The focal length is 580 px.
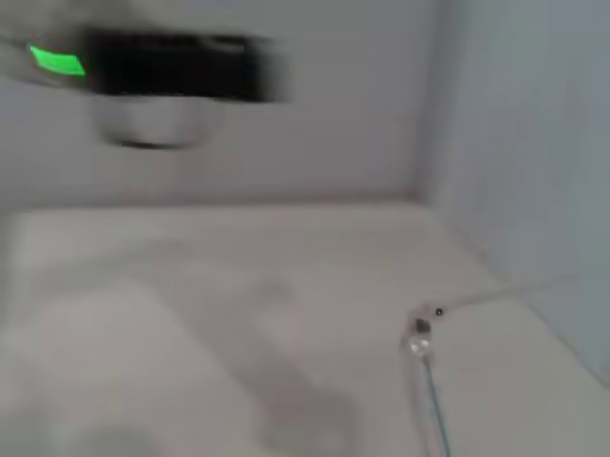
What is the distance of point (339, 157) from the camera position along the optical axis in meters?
0.828

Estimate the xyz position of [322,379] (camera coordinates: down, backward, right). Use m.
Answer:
(0.142, -0.549, 0.011)

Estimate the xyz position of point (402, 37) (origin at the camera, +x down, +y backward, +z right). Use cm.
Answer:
(-25.0, -75.4, 11.9)

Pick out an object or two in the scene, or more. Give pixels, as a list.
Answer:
- clear hinge (418, 334)

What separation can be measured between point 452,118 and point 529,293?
257mm

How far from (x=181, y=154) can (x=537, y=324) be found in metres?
0.486

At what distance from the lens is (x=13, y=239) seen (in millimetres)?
680

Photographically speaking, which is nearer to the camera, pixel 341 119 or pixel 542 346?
pixel 542 346

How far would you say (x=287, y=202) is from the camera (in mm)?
852

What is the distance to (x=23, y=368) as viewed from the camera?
51.2 cm

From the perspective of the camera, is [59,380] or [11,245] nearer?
[59,380]

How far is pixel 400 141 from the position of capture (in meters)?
0.840

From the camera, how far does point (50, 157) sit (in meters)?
0.718

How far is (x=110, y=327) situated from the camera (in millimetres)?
574

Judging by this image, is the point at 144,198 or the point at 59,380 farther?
the point at 144,198

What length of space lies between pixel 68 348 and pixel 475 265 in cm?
50.4

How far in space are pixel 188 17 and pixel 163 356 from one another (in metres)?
0.382

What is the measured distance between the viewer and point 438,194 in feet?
2.758
